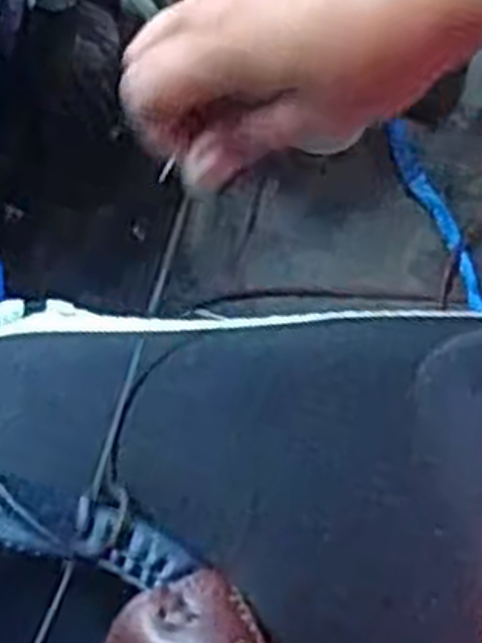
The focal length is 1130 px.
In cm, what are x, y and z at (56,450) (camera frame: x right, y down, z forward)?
(-5.7, 3.9, 36.1)

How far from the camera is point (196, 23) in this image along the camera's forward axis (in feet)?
1.235

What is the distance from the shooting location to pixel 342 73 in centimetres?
36.6

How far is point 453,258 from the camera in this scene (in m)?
0.841

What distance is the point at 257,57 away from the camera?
1.199ft

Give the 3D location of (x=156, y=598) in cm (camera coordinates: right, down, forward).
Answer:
(-2.4, 7.6, 33.4)

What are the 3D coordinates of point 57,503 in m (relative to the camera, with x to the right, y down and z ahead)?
(-0.053, 0.052, 0.342)

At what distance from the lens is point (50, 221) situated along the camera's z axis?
2.819 feet

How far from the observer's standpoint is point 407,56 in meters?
0.363

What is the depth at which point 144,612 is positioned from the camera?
33.0 centimetres

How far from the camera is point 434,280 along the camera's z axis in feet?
2.730

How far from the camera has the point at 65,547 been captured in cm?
33.7
